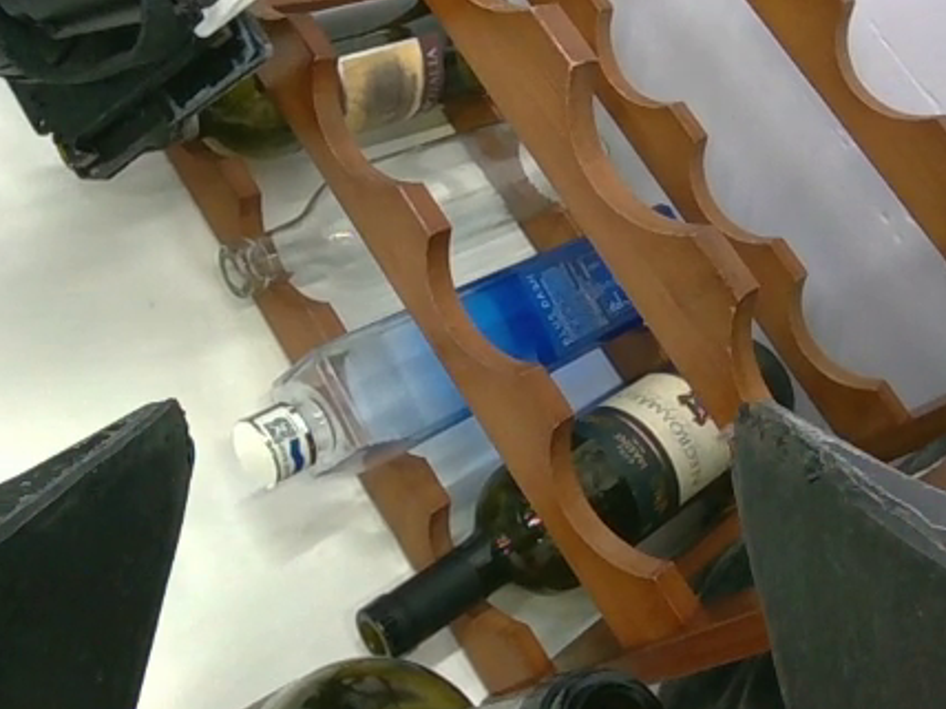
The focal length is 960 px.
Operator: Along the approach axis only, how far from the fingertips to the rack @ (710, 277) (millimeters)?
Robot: 124 millimeters more.
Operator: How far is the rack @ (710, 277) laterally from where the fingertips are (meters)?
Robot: 0.080 meters to the right or so.
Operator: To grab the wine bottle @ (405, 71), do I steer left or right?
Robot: That's left.
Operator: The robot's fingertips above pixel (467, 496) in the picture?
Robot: Yes.
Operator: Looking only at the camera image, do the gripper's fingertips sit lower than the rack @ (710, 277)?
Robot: Yes.
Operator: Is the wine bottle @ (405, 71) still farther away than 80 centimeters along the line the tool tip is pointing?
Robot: no
